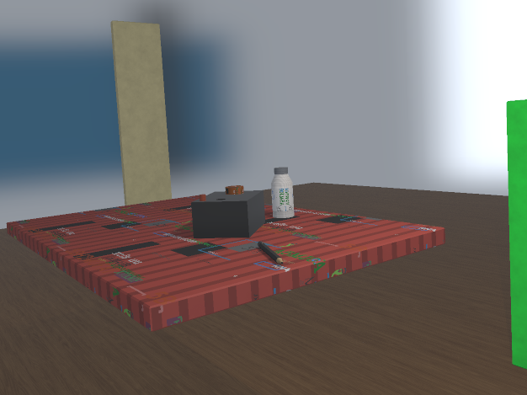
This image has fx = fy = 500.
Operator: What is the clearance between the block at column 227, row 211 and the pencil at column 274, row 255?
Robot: 8 centimeters
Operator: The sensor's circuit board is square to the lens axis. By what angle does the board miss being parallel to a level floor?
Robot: 82°
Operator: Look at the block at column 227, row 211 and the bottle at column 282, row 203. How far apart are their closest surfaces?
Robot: 5 centimeters
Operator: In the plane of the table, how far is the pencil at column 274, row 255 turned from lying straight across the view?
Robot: 75°
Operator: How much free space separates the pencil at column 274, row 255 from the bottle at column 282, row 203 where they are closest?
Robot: 26 centimeters
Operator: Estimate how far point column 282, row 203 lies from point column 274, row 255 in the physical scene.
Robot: 36 centimeters
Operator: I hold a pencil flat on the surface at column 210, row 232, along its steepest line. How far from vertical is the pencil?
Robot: 0°
